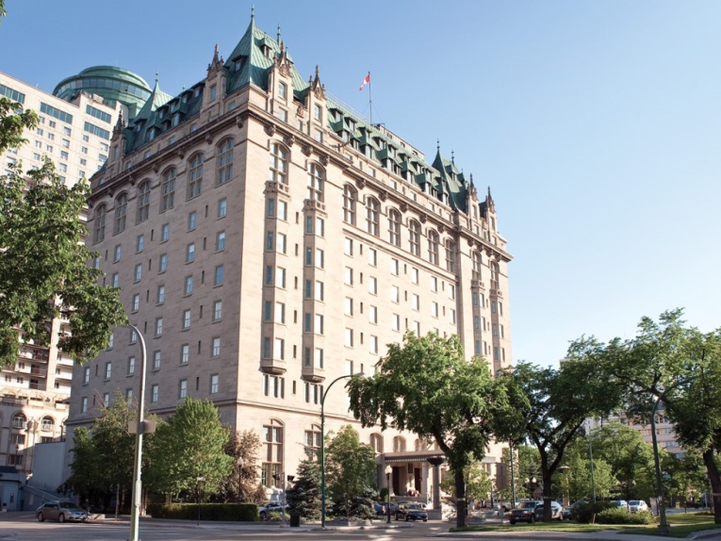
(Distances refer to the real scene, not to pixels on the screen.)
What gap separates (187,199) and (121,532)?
4097cm

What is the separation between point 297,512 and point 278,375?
20.6 meters

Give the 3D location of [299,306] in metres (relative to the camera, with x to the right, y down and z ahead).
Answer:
(-5.76, 3.40, 66.10)

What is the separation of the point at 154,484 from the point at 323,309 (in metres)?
24.2

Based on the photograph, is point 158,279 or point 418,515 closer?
point 418,515

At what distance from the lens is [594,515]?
47.2m

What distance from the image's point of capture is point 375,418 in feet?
143

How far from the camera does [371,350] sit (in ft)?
247

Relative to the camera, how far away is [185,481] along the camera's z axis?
49.5 metres

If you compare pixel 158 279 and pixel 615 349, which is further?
pixel 158 279

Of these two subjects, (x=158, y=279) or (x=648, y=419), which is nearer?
(x=648, y=419)

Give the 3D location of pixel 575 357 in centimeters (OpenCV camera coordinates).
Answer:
(1372, 558, 4614)

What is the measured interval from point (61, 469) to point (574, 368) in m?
55.9

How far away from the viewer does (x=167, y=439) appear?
50.9 m

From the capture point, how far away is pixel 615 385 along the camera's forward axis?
43.6m

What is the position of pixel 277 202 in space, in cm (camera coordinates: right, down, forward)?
(-790, -649, 6693)

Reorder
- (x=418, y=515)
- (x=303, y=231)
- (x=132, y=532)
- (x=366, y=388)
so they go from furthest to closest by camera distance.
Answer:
1. (x=303, y=231)
2. (x=418, y=515)
3. (x=366, y=388)
4. (x=132, y=532)

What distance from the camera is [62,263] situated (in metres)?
20.2

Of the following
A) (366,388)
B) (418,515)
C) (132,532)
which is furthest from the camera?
(418,515)

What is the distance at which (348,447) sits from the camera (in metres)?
51.0

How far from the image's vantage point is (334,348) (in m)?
69.0

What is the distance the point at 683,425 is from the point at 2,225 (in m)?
39.4

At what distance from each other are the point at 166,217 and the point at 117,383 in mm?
17938
